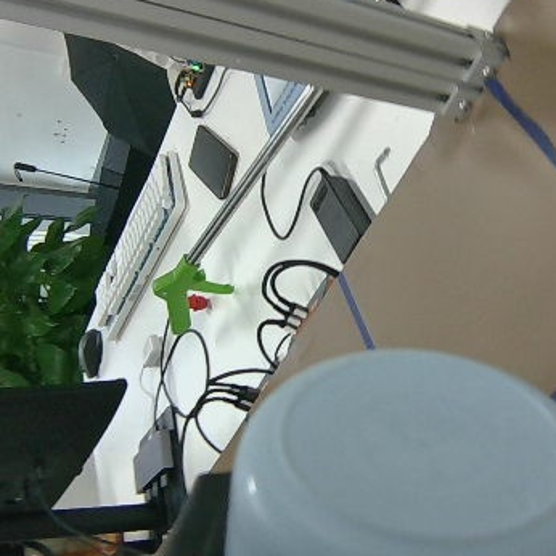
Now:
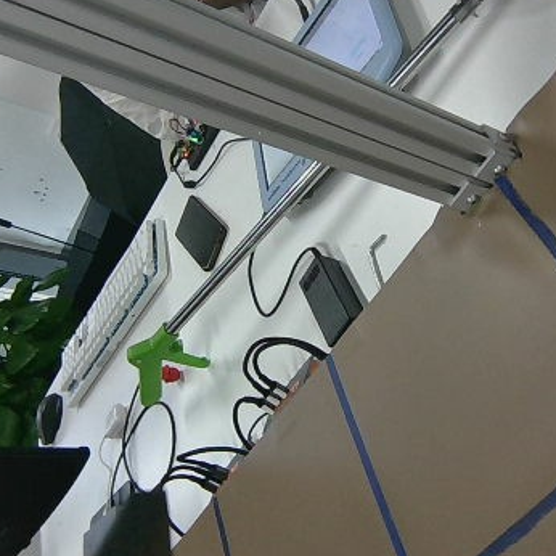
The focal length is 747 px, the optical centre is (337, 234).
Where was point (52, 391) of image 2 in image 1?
[90, 327]
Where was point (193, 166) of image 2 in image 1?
[198, 94]
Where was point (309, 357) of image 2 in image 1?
[325, 276]
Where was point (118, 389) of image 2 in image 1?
[151, 320]
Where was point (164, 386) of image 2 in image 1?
[193, 314]
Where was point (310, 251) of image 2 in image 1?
[318, 171]
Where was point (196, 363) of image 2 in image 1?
[220, 291]
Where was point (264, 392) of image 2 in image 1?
[285, 314]
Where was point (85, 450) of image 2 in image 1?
[123, 382]
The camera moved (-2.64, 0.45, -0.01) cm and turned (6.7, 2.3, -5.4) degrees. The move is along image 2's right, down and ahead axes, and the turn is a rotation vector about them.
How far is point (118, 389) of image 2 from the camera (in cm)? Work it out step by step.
Match in image 1: (151, 320)
Lens distortion: small
Corrected for the turn = (151, 320) rotated by (-6.7, -2.3, 5.4) degrees = (103, 391)
Shift in x = 103 − 118 = -15 px
Pixels from centre = 103 − 337 = -234 px
Depth = (focal length × move right − pixels from centre × move ahead) / shift = (747 × (-2.64) − (-234) × (-0.01)) / (-15) = (-1972.08 − 2.34) / (-15) = -1974.42 / (-15) = 131.6 cm
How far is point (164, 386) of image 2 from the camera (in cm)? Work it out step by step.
Match in image 1: (193, 314)
Lens distortion: small
Corrected for the turn = (193, 314) rotated by (-6.7, -2.3, 5.4) degrees = (147, 389)
Shift in x = 147 − 164 = -17 px
Pixels from centre = 147 − 337 = -190 px
Depth = (focal length × move right − pixels from centre × move ahead) / shift = (747 × (-2.64) − (-190) × (-0.01)) / (-17) = (-1972.08 − 1.9) / (-17) = -1973.98 / (-17) = 116.1 cm
